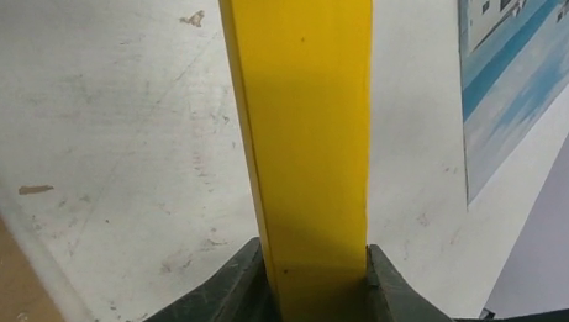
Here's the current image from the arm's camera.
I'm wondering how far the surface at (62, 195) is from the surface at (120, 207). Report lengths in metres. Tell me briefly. The surface at (120, 207) and the surface at (62, 195) sit about 0.029 metres from each other.
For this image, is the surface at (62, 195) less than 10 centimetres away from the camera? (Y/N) N
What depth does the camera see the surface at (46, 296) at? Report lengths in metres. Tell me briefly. The distance between the lens and the surface at (46, 296) is 0.238 metres.
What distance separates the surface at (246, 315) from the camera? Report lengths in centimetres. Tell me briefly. Looking through the camera, the surface at (246, 315) is about 9.6 centimetres away.
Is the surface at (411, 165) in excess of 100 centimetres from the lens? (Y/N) N
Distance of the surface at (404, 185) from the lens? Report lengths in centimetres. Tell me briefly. The surface at (404, 185) lies at roughly 43.3 centimetres from the camera.
